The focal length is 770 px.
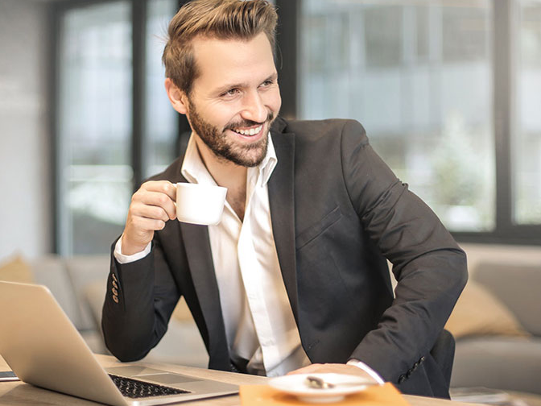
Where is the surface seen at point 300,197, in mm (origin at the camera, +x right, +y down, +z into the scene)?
(64, -11, 1639)

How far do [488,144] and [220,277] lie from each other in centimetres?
304

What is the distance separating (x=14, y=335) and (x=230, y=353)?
2.15 ft

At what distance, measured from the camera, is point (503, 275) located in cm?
379

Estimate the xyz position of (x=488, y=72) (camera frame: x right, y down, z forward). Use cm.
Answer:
(123, -74, 437)

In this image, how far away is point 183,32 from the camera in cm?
168

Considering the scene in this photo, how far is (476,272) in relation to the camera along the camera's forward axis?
153 inches

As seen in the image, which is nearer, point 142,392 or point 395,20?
point 142,392

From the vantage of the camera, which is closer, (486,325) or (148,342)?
(148,342)

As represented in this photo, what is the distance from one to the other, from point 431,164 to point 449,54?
2.16 feet

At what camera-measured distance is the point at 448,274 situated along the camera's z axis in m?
1.42

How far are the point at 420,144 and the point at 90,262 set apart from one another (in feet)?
6.82

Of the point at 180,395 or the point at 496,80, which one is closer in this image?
the point at 180,395

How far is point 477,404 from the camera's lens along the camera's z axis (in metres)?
1.08

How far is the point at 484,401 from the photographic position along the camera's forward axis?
1.76m

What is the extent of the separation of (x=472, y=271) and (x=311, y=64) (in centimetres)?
188

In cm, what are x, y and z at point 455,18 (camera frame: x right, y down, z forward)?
(107, -107, 448)

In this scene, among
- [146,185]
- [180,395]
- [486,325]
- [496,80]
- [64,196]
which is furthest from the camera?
[64,196]

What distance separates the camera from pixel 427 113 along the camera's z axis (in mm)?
4631

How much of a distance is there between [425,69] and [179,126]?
1.87m

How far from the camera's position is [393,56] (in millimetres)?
4746

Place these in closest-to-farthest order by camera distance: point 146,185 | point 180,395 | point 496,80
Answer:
point 180,395, point 146,185, point 496,80

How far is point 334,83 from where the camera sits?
4.99 metres
